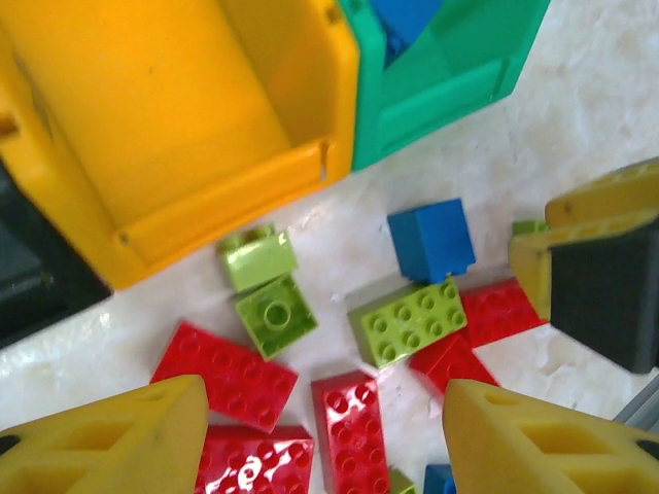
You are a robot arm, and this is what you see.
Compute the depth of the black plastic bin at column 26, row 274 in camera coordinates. Looks like 14.3 cm.
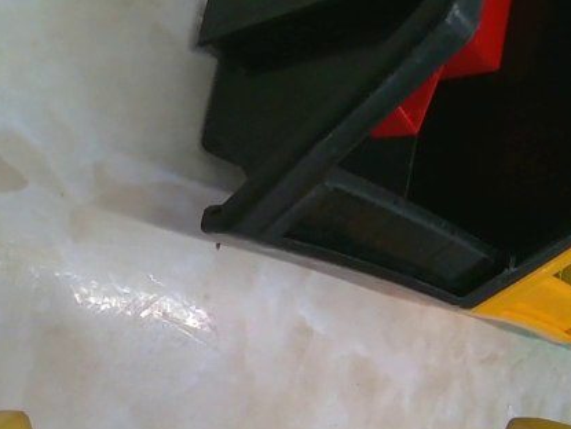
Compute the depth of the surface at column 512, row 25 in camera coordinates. Looks like 20.2 cm.
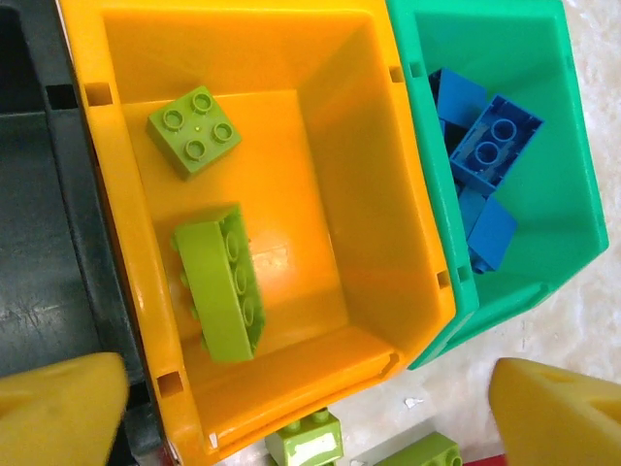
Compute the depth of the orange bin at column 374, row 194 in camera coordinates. Looks like 18.1 cm.
